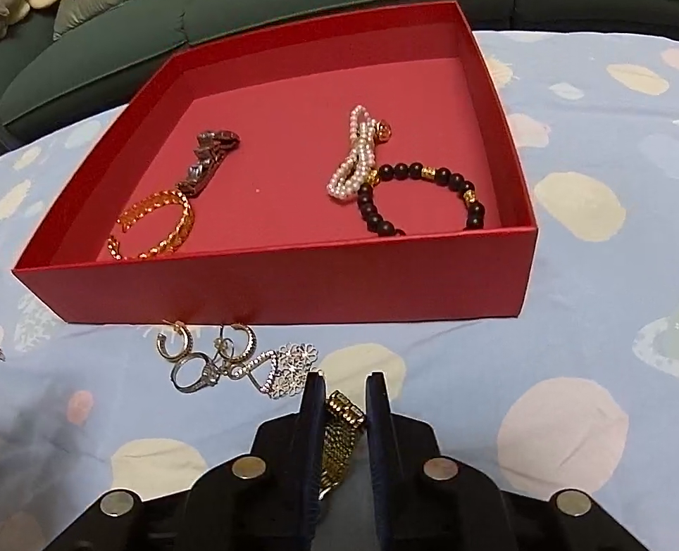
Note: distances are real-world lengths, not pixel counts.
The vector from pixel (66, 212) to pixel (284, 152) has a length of 0.140 m.
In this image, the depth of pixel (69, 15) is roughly 1.029 m.
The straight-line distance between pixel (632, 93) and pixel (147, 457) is 0.359 m.
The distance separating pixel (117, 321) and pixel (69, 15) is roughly 1.434 m.
